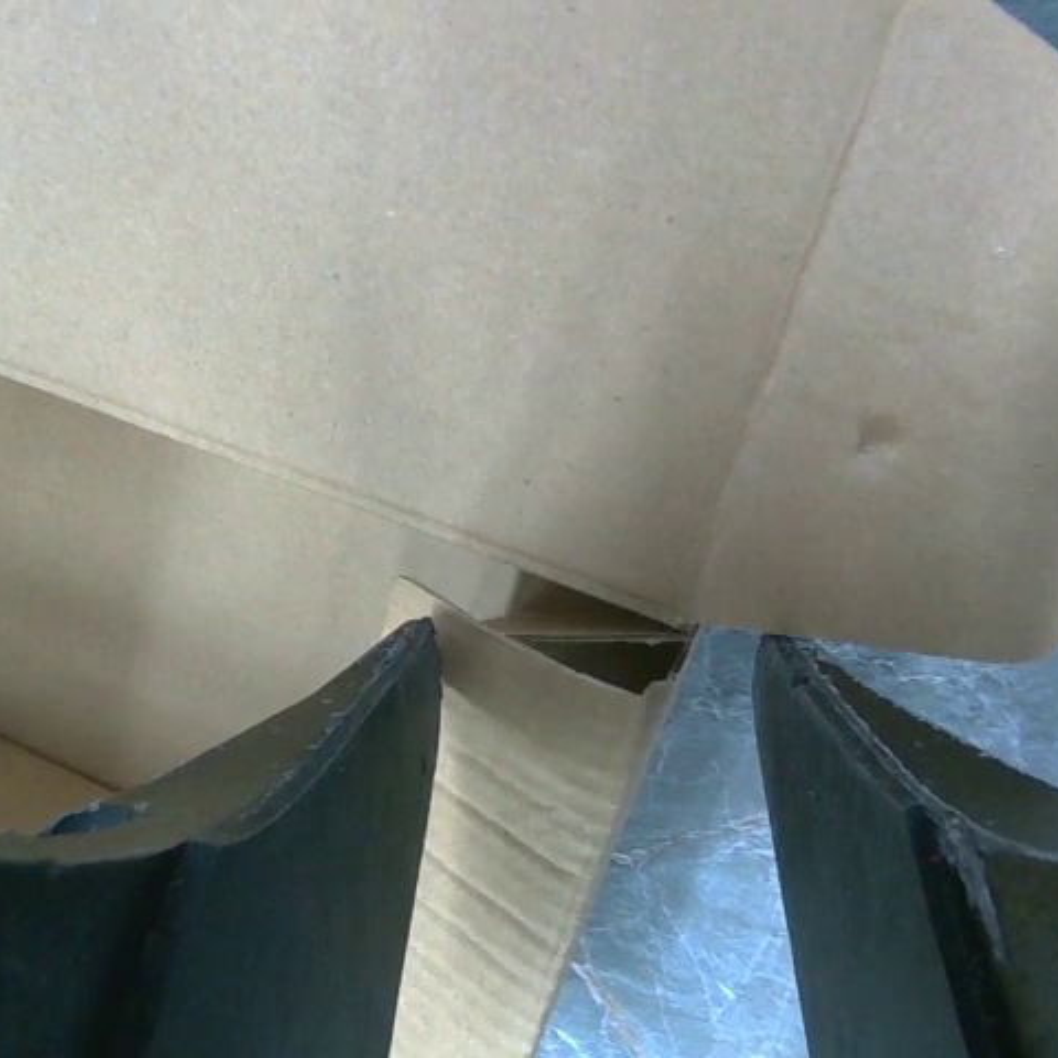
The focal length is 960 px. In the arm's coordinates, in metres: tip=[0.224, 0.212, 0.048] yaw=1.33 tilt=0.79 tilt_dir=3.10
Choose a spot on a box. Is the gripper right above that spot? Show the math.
Box: pixel (666, 309)
Going straight down, the gripper lands at: (595, 639)
Offset right in the picture ≈ 0.014 m
Offset up in the picture ≈ 0.048 m
Picture right, in the arm's axes = (cos(yaw), sin(yaw)) = (cos(1.33), sin(1.33)) = (0.238, 0.971)
Picture up, in the arm's axes = (-sin(yaw), cos(yaw)) = (-0.971, 0.238)
Move = offset right × picture right + offset up × picture up = 0.014 × (0.238, 0.971) + 0.048 × (-0.971, 0.238) = (-0.043, 0.025) m
Goal = tip + move = (0.224, 0.212) + (-0.043, 0.025) = (0.181, 0.237) m
Distance to move = √((-0.043)² + 0.025²) = 0.050 m
Lined up (within 0.02 m)? 0.050 ≥ 0.02, so no
